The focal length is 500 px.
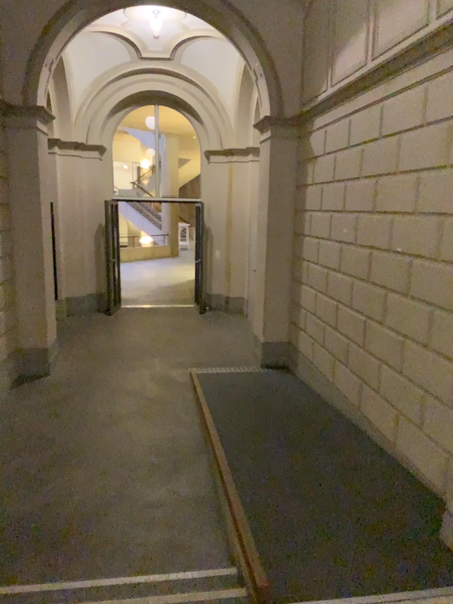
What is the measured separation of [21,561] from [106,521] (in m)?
0.56

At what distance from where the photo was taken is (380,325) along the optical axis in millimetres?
3916

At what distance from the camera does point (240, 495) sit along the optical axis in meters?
3.03

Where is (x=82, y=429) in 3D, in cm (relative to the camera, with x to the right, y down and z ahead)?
(-130, 122, 457)

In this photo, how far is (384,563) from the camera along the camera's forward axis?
7.84ft

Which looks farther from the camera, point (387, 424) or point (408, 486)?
point (387, 424)

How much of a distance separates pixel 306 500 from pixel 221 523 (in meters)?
0.63

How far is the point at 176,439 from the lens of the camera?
446 centimetres

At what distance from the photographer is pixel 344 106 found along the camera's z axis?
459 cm

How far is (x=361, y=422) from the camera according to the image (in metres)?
4.28

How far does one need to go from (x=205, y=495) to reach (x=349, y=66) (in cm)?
384

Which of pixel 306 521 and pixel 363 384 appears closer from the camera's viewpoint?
pixel 306 521

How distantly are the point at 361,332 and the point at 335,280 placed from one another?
2.46 feet

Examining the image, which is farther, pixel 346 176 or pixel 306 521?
pixel 346 176

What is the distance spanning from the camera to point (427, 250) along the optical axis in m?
3.23

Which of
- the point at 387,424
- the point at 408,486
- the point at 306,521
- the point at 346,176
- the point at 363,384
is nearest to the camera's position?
the point at 306,521

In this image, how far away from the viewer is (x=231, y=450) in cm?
371

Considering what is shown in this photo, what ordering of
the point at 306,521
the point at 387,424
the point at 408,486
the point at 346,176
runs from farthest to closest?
the point at 346,176 > the point at 387,424 > the point at 408,486 > the point at 306,521

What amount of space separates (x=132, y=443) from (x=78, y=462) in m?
0.51

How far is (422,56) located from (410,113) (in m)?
0.35

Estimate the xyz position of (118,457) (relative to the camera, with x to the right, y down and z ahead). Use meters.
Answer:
(-0.88, 1.32, 4.11)

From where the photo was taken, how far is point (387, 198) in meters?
3.78

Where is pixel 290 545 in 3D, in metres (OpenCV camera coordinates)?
(0.33, 1.26, 2.54)
